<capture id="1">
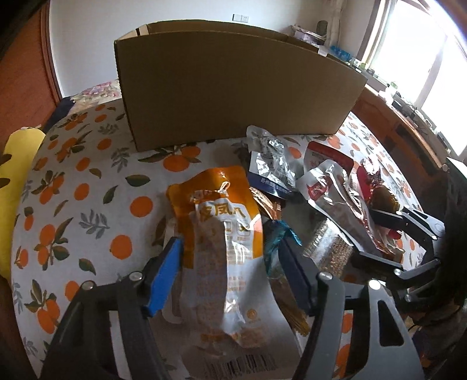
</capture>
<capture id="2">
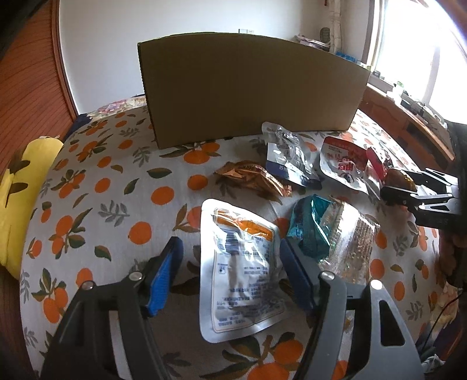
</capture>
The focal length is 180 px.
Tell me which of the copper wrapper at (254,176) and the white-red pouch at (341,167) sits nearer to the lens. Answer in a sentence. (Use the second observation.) That's the copper wrapper.
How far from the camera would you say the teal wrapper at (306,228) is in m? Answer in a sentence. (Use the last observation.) That's 0.118m.
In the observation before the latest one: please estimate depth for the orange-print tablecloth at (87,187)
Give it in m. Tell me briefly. 0.141m or so.
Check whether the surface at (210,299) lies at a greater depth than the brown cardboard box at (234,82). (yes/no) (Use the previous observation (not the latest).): No.
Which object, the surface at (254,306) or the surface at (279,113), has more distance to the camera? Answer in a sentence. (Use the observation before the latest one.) The surface at (279,113), it's more distant.
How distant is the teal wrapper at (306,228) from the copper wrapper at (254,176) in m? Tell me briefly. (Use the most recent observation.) Somewhere around 0.061m.
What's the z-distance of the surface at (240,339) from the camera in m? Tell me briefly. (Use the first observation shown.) 0.073m.
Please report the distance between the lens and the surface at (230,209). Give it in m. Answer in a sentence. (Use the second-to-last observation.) I'd estimate 0.121m.
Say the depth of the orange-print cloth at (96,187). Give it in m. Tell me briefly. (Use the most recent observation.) Maybe 0.152m.
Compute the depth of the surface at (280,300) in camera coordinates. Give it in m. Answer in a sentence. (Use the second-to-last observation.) It's 0.106m away.
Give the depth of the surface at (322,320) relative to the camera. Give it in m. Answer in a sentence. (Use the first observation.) Its depth is about 0.046m.
